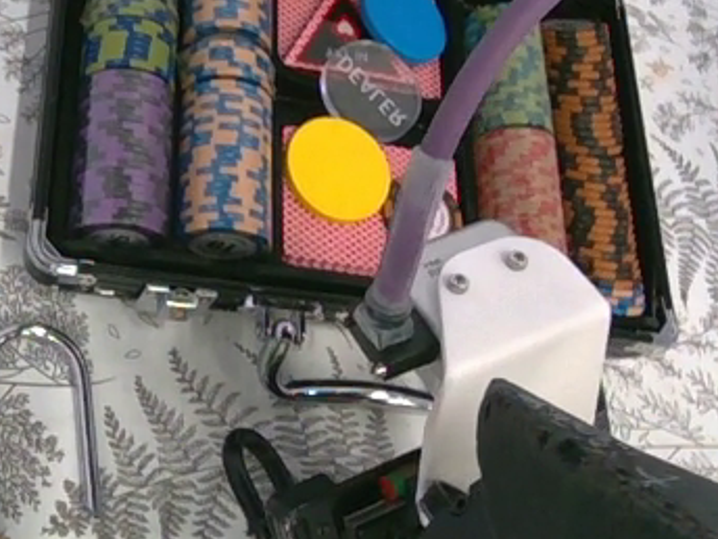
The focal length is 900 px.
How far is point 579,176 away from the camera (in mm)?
452

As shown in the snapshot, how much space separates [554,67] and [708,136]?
0.13m

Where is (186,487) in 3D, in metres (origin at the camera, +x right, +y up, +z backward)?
(-0.069, -0.087, -0.351)

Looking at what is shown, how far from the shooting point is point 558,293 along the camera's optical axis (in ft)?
0.80

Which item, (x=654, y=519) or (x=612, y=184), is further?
(x=612, y=184)

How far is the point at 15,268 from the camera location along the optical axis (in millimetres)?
348

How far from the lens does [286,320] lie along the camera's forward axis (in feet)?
1.18

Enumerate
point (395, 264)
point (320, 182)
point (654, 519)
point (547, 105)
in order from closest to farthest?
point (654, 519) → point (395, 264) → point (320, 182) → point (547, 105)

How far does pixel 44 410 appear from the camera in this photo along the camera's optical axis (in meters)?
0.34

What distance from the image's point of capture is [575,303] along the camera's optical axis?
24.3 centimetres

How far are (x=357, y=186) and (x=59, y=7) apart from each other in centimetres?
14.9

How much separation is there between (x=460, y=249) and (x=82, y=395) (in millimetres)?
170

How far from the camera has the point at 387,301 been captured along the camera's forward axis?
23.8 cm

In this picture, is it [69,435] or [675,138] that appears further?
[675,138]

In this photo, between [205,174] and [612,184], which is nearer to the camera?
[205,174]

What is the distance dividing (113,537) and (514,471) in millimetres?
241

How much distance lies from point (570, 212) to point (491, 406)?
31.5 centimetres

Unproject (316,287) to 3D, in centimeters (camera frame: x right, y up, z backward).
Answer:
(-1.8, -0.7, -36.4)

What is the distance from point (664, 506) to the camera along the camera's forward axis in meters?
0.10

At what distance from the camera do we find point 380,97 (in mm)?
432

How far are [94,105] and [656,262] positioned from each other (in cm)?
27.5

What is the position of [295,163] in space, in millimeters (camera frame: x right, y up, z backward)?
(-29, 46, -392)

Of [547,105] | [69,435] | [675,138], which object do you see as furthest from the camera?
[675,138]
